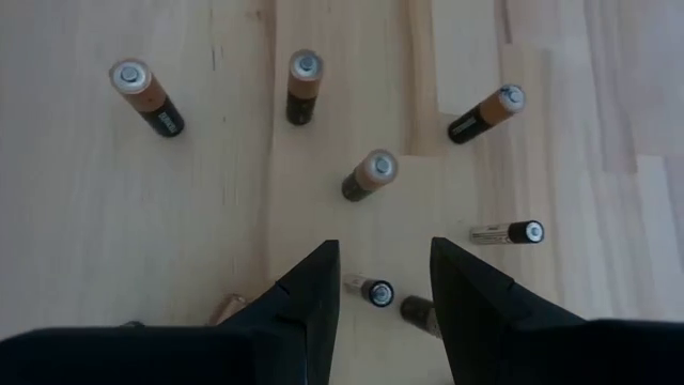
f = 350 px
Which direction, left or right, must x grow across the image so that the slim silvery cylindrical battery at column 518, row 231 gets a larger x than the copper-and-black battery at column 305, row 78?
right
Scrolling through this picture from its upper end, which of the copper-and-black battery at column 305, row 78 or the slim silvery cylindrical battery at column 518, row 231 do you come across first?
the copper-and-black battery
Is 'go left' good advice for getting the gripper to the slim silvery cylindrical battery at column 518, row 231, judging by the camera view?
no
